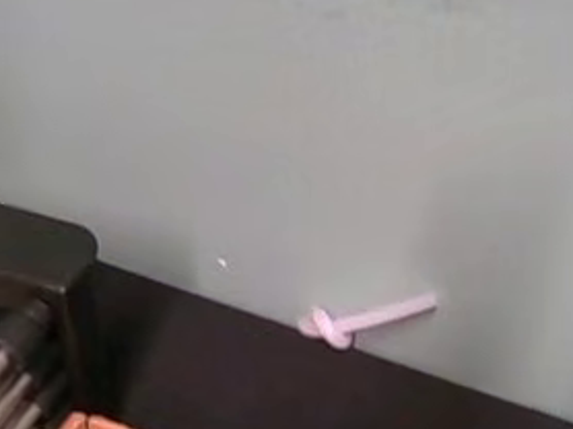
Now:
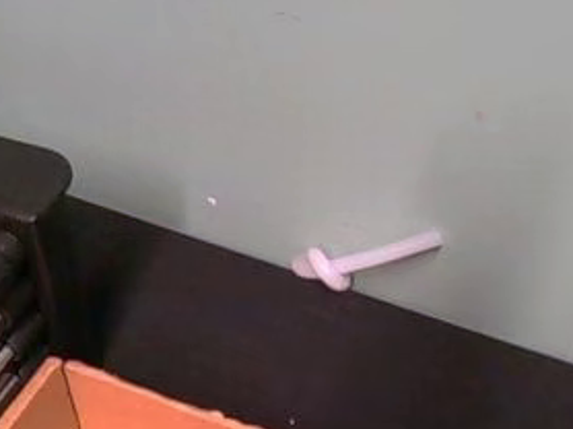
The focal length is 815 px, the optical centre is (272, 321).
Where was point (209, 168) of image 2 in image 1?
[220, 233]
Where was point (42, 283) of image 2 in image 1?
[68, 346]
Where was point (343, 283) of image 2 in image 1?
[345, 342]
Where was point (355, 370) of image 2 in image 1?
[357, 423]
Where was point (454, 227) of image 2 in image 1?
[447, 290]
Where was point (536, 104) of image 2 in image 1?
[522, 182]
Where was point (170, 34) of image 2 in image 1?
[185, 113]
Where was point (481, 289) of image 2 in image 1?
[474, 348]
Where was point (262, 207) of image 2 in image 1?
[270, 269]
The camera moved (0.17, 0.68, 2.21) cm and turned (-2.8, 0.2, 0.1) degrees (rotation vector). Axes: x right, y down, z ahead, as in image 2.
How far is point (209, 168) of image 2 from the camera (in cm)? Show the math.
In image 1: (220, 233)
Lens distortion: small
Corrected for the turn = (220, 233) rotated by (2.8, -0.2, -0.1) degrees = (217, 193)
Parallax in y = 193 − 168 = 25 px
Pixels from centre = 193 − 321 = -128 px
Depth = (focal length × move down − pixels from centre × move ahead) / parallax = (815 × 0.68 − (-128) × 2.21) / 25 = (554.2 − (-282.88)) / 25 = 837.08 / 25 = 33.5 cm
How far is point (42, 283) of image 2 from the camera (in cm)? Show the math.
In image 1: (68, 346)
Lens distortion: small
Corrected for the turn = (68, 346) rotated by (2.8, -0.2, -0.1) degrees = (65, 307)
Parallax in y = 307 − 283 = 24 px
Pixels from centre = 307 − 321 = -14 px
Depth = (focal length × move down − pixels from centre × move ahead) / parallax = (815 × 0.68 − (-14) × 2.21) / 24 = (554.2 − (-30.94)) / 24 = 585.14 / 24 = 24.4 cm
